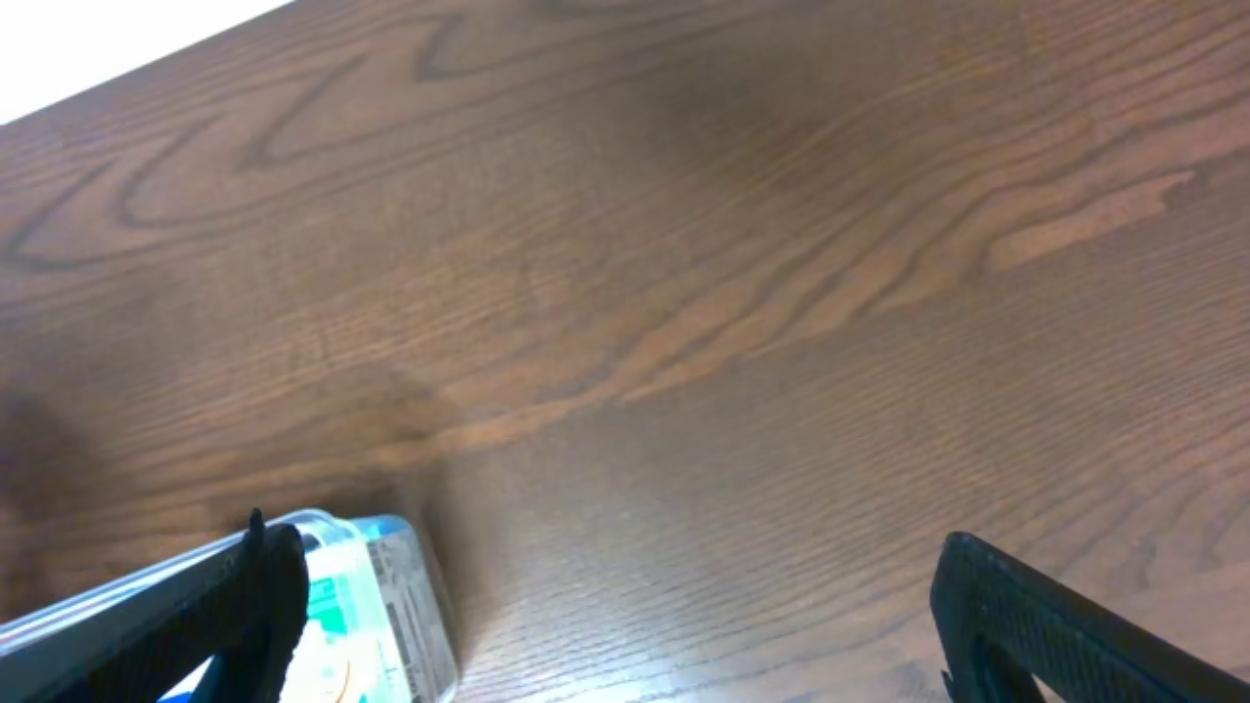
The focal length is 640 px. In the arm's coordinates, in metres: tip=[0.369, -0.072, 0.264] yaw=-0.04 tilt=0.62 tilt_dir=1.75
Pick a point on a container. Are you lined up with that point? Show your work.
Container: pixel (375, 657)
Spot straight below the gripper: (692, 494)
Gap right in the picture ≈ -0.160 m
Gap up in the picture ≈ -0.082 m
Picture right, in the arm's axes = (cos(yaw), sin(yaw)) = (cos(-0.04), sin(-0.04)) = (0.999, -0.040)
Picture up, in the arm's axes = (-sin(yaw), cos(yaw)) = (0.040, 0.999)
Move = gap right × picture right + gap up × picture up = -0.160 × (0.999, -0.040) + (-0.082) × (0.040, 0.999) = (-0.163, -0.076) m
Goal = tip + move = (0.369, -0.072) + (-0.163, -0.076) = (0.206, -0.148) m
Distance to move = √((-0.163)² + (-0.076)²) = 0.180 m
Lined up (within 0.02 m)? 0.180 ≥ 0.02, so no
